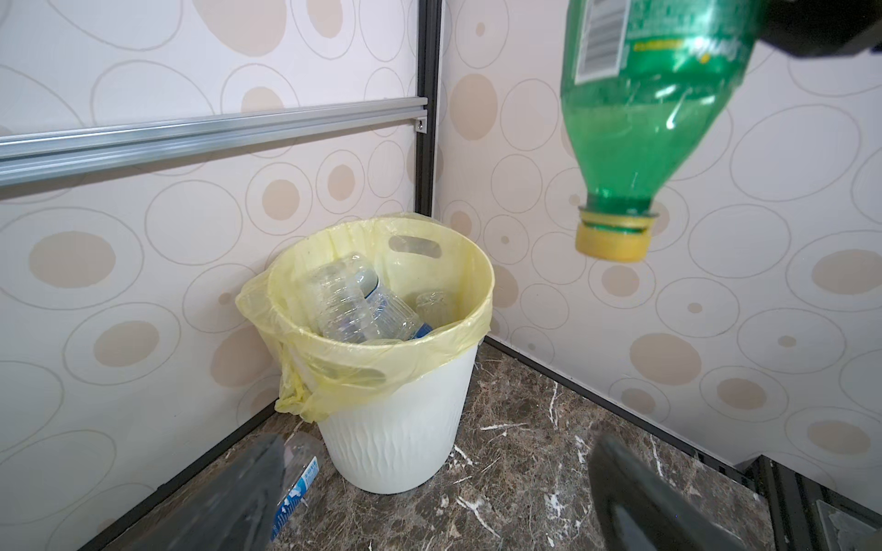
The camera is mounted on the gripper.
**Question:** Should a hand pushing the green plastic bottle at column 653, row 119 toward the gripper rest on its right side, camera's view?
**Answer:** yes

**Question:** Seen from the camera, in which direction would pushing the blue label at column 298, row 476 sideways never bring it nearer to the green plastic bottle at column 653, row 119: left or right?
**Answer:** left

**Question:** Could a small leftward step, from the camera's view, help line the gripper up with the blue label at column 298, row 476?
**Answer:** yes

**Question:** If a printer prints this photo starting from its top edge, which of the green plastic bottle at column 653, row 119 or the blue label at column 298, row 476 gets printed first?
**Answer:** the green plastic bottle

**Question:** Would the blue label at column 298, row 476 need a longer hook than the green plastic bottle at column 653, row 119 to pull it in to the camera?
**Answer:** yes

